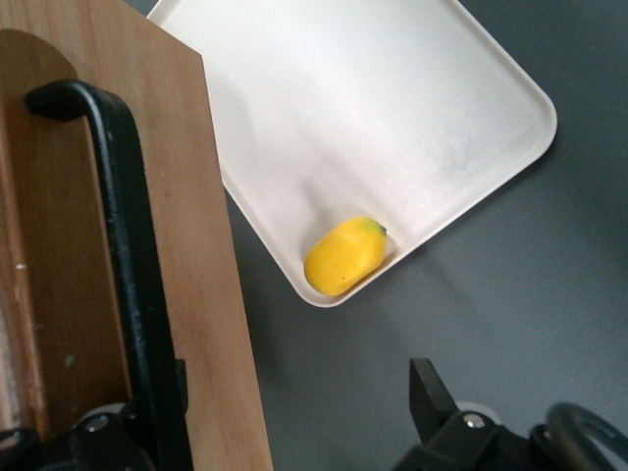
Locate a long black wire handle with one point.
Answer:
[128, 244]

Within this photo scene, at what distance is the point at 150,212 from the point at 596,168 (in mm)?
316

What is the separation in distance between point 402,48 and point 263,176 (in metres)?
0.18

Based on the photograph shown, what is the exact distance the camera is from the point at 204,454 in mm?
166

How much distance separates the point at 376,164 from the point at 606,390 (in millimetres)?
257

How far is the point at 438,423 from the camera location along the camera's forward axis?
4.07 inches

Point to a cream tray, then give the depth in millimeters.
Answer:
[392, 99], 336 millimeters

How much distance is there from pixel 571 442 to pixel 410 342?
0.864 feet

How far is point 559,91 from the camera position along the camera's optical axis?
0.954 ft

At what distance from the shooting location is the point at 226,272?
21.0cm

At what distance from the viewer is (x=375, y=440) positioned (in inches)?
14.19

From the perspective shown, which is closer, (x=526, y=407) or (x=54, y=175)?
(x=54, y=175)

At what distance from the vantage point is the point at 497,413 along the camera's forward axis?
0.32m

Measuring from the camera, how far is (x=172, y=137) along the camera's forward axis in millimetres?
190

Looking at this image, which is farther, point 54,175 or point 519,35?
point 519,35

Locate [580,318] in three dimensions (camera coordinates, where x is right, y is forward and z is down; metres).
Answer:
(0.205, 0.294, 0.065)

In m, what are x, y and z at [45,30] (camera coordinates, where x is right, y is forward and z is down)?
(-0.099, 0.136, -0.074)

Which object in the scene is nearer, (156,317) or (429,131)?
(156,317)

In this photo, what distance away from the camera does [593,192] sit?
0.941ft

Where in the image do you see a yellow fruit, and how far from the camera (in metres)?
(342, 258), 0.313 metres
